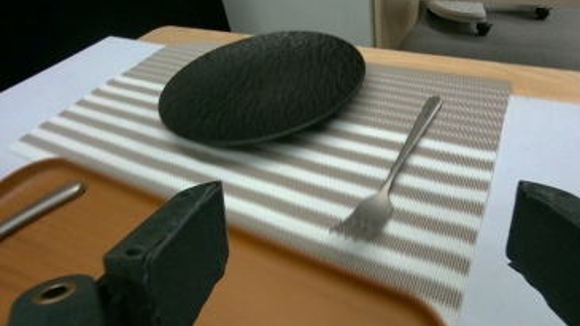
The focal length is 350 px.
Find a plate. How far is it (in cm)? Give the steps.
Position in the image: (258, 89)
Endpoints: (161, 118), (362, 58)
Span in pixels = √((362 − 161)² + (118 − 58)²) = 210 px
Physical span ≈ 20.2 cm
Depth = focal length × physical span / span in pixels = 350 × 20.2 / 210 = 33.7 cm
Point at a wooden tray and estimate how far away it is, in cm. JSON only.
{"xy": [296, 314], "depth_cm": 19.5}
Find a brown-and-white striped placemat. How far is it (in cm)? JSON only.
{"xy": [297, 180], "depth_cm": 27.2}
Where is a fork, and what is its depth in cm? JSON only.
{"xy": [361, 226], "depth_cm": 23.4}
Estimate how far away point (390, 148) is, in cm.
28.6
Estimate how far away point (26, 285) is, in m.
0.23
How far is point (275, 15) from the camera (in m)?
1.54
